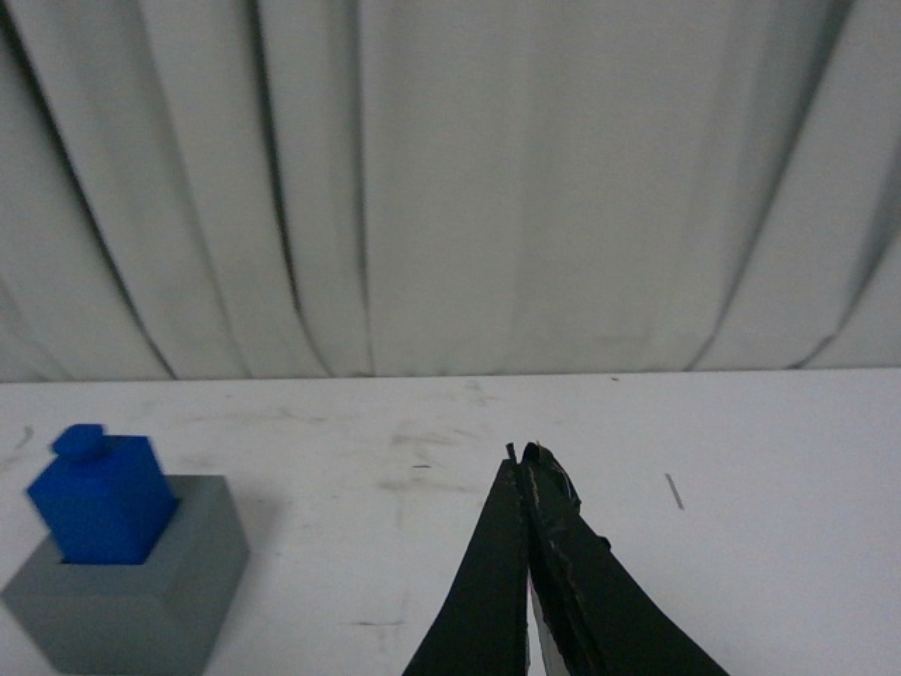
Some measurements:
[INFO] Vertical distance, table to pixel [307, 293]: 4.3 inches
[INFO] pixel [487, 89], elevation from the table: 10.9 inches
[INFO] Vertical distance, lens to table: 13.2 inches
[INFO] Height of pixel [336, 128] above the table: 10.0 inches
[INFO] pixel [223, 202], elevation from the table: 7.8 inches
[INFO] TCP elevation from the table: 10.3 inches
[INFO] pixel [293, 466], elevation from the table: 0.0 inches
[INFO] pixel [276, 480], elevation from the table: 0.0 inches
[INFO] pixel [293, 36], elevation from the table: 12.4 inches
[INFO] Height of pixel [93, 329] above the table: 2.8 inches
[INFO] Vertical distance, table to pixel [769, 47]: 11.9 inches
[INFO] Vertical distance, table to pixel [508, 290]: 4.3 inches
